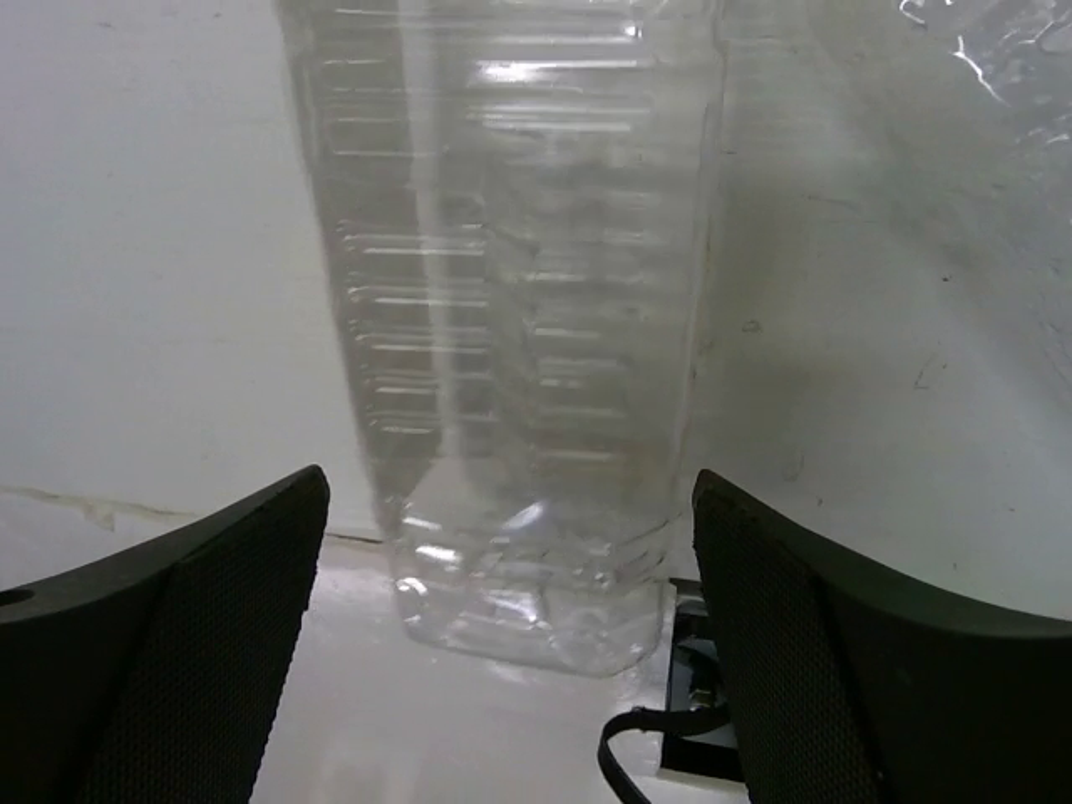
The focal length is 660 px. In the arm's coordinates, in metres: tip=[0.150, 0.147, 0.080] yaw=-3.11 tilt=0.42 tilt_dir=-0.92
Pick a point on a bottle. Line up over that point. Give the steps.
Bottle: pixel (508, 151)
Where the gripper would land: (575, 349)
Error right in the image ~ -0.021 m
Error up in the image ~ 0.059 m
Image right, in the arm's axes = (cos(yaw), sin(yaw)) = (cos(-3.11), sin(-3.11)) = (-1.000, -0.032)
Image up, in the arm's axes = (-sin(yaw), cos(yaw)) = (0.032, -1.000)
Move = error right * image right + error up * image up = -0.021 * (-1.000, -0.032) + 0.059 * (0.032, -1.000) = (0.023, -0.058) m
Target = tip + move = (0.150, 0.147) + (0.023, -0.058) = (0.173, 0.089) m
Distance to move = sqrt(0.023**2 + (-0.058)**2) = 0.062 m
Lined up before moving (within 0.02 m)? 0.062 >= 0.02, so no
